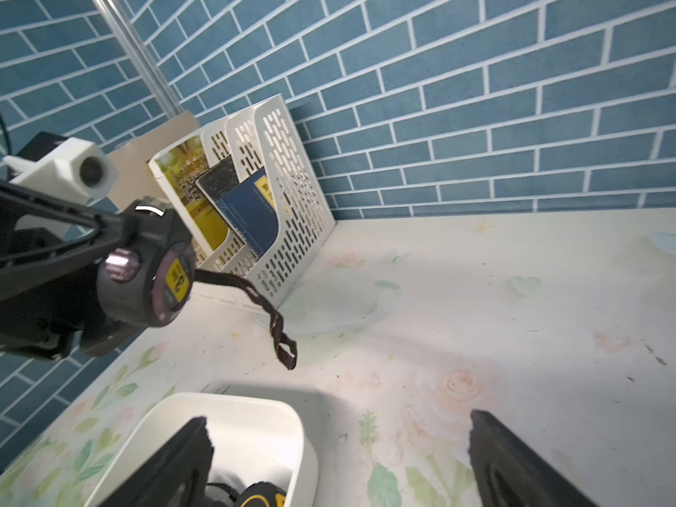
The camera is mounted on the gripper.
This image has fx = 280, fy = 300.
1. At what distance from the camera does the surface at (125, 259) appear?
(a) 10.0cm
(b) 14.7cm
(b)
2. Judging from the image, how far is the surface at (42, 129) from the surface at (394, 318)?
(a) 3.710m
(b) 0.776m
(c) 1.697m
(b)
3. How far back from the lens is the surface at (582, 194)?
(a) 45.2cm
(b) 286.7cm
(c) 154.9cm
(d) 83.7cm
(a)
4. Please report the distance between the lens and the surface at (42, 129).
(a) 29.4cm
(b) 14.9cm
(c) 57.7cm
(c)
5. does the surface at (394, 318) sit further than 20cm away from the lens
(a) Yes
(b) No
(a)
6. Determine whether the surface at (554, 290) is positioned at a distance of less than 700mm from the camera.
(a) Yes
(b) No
(a)
